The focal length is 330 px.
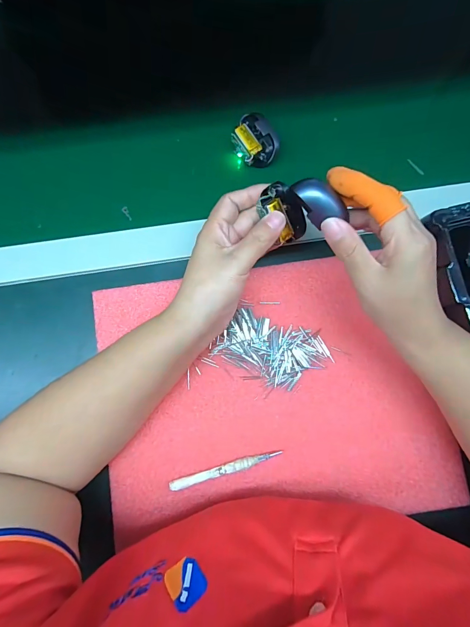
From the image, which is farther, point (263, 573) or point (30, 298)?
point (30, 298)

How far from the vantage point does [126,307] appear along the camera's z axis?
34.3cm

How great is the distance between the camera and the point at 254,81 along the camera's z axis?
61.4cm

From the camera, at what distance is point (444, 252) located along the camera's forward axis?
1.058 ft

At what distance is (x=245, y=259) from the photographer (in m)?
0.269

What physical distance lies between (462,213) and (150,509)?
419 mm

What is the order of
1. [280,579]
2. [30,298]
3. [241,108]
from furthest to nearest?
[241,108], [30,298], [280,579]

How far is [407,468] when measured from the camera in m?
0.323

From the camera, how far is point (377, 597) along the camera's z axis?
0.199 meters

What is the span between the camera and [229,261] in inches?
10.58

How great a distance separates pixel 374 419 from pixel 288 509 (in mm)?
129

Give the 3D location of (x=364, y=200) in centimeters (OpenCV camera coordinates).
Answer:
(9.5, -8.3, 24.2)

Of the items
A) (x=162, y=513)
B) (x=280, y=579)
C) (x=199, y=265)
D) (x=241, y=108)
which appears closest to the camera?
(x=280, y=579)

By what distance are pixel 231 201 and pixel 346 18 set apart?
0.499m

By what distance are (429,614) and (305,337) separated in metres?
0.215

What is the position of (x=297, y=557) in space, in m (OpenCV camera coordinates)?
(0.043, 0.167, 0.225)

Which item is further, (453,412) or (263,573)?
(453,412)

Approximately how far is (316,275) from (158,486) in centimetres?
26.5

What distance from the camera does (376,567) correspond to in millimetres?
215

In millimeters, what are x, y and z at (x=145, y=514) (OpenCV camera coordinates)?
(-86, 194, 317)

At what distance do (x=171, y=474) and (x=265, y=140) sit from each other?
0.361m

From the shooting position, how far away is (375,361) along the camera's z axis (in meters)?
0.340

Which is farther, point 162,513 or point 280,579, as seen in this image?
point 162,513
